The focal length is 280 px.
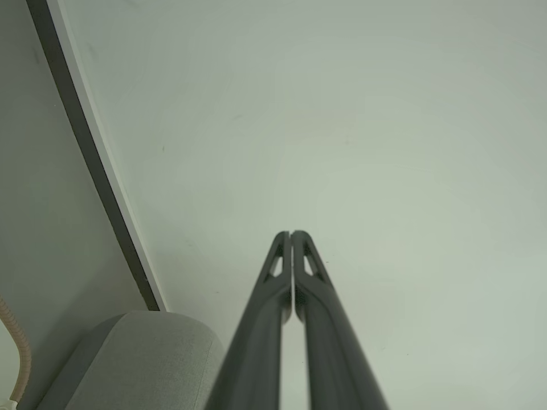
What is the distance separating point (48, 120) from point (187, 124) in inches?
11.22

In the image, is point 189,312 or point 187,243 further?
point 189,312

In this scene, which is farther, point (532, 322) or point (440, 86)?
point (532, 322)

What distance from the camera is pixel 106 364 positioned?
0.551 m

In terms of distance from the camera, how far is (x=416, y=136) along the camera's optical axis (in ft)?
1.994

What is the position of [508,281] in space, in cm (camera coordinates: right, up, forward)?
(73.8, -24.0, 81.2)

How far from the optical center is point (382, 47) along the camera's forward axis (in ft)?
1.729

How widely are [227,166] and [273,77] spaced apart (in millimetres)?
226

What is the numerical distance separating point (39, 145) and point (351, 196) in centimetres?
69.2

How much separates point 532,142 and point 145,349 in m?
0.967

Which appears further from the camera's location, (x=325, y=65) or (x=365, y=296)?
(x=365, y=296)

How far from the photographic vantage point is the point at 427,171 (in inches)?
25.52

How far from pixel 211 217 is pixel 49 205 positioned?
1.154 feet

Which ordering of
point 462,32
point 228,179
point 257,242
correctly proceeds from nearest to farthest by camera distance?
point 462,32 → point 228,179 → point 257,242

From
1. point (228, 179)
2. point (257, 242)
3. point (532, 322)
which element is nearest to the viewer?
point (228, 179)

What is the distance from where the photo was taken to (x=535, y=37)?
0.488m

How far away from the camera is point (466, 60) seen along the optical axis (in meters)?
0.523

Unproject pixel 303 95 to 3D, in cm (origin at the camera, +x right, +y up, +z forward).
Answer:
(6.3, 22.6, 58.1)

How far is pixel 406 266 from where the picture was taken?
80.8 cm

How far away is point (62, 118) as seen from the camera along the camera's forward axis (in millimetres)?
628

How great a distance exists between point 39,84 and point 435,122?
0.826m

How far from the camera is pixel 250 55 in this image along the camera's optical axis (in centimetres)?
55.2

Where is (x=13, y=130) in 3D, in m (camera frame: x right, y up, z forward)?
(-0.481, 0.138, 0.518)
